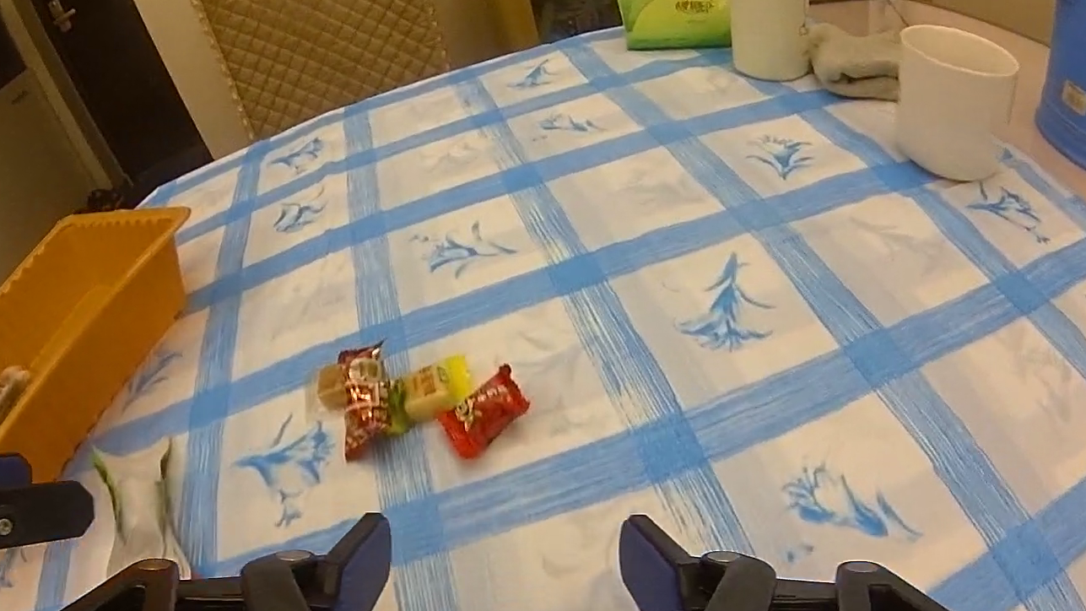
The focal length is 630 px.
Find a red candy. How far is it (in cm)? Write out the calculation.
Pixel: (479, 419)
Opposite edges: (450, 442), (518, 388)
Size in the image = √((518 - 450)² + (442 - 388)²) = 87 px
True size ≈ 3.8 cm
Depth = focal length · true size / size in the image = 630 · 3.8 / 87 = 27.5 cm
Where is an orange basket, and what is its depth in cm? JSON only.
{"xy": [57, 312], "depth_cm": 45.6}
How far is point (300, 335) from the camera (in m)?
0.361
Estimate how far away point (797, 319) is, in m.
0.281
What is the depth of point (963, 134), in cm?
29.2
